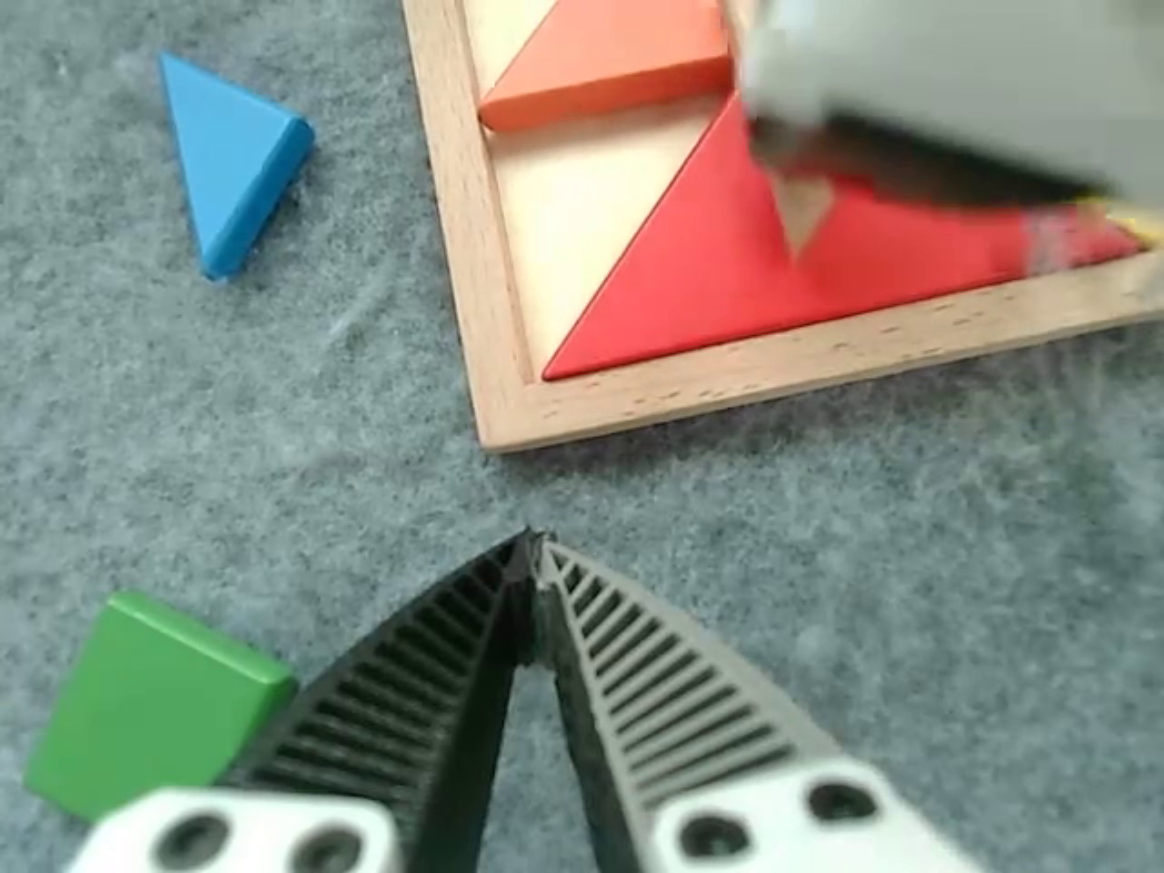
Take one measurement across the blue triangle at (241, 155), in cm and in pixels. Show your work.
Real span ≈ 2.4 cm
Edges: (181, 168), (313, 141)
Apparent span = √((313 − 181)² + (168 − 141)²) = 135 px
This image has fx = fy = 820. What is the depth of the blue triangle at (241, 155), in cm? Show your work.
Depth = focal length × real span ÷ apparent span = 820 × 2.4 ÷ 135 = 14.6 cm
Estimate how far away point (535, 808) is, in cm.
13.2
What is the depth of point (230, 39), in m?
0.164
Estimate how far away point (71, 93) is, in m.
0.168
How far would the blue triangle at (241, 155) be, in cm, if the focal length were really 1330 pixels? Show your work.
Depth = focal length × real span ÷ apparent span = 1330 × 2.4 ÷ 135 = 23.6 cm
